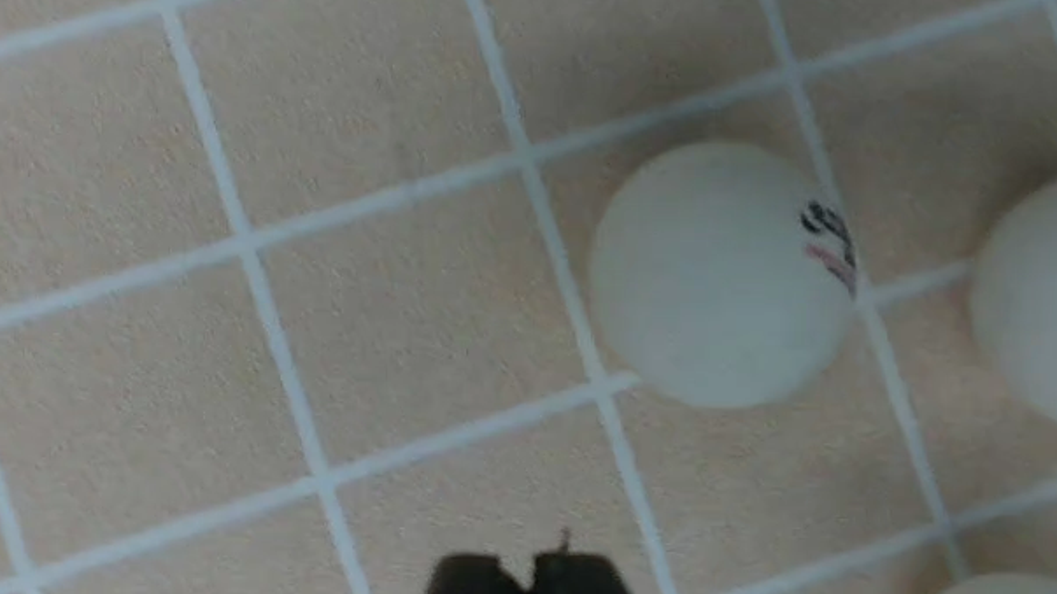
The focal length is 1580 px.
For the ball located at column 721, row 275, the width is 1.6 in.
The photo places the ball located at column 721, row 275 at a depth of 9.0 in.
